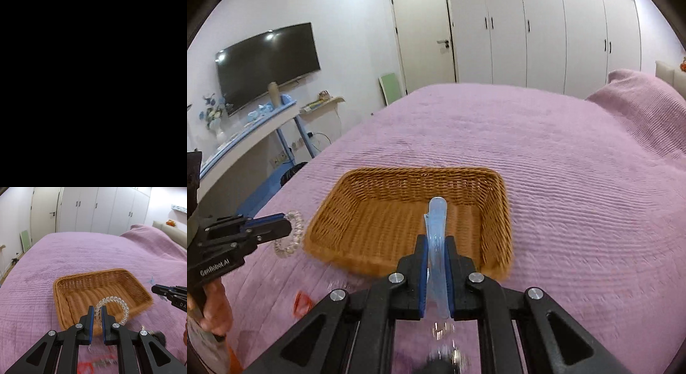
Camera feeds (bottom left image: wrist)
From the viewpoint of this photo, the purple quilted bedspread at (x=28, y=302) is 241 mm away.
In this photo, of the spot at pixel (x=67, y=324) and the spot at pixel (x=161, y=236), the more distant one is the spot at pixel (x=161, y=236).
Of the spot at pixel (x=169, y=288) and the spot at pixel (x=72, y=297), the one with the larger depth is the spot at pixel (x=72, y=297).
